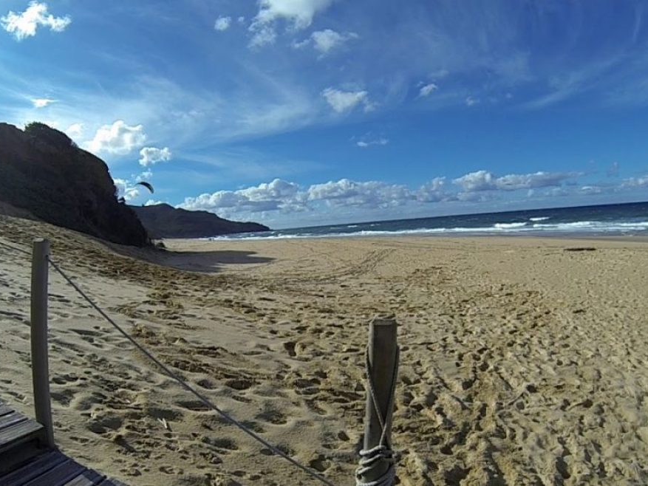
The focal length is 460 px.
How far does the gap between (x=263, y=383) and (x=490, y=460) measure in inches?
89.3

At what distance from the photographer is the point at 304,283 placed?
1252cm

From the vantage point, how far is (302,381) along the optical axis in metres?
5.10

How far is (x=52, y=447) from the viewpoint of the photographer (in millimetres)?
2670

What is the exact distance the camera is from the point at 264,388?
4.74 m

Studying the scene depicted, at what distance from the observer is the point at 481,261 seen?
18322 millimetres

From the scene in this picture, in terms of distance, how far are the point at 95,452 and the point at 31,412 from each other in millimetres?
612

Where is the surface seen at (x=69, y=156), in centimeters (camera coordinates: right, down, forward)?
(-1211, -408, 2106)

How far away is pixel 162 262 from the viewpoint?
17.0m

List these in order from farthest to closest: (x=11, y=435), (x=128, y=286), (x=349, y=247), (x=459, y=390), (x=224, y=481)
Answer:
(x=349, y=247)
(x=128, y=286)
(x=459, y=390)
(x=224, y=481)
(x=11, y=435)

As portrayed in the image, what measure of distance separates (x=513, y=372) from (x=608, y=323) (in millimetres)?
3756

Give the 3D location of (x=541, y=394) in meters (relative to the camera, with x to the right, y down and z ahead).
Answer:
(2.53, 1.76, 5.51)

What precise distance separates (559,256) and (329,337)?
14750 mm

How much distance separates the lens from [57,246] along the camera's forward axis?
35.1 feet

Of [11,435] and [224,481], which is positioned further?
[224,481]

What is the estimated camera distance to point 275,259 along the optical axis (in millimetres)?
19222

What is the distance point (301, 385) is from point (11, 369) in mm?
2748

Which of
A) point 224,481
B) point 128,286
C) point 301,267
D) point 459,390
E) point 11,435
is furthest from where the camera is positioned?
point 301,267

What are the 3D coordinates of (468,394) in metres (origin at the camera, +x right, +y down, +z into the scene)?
(1.64, 1.72, 5.32)

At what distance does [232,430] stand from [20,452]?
156 cm

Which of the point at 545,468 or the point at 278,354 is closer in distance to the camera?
the point at 545,468

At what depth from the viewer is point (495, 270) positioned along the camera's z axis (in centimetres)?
1543
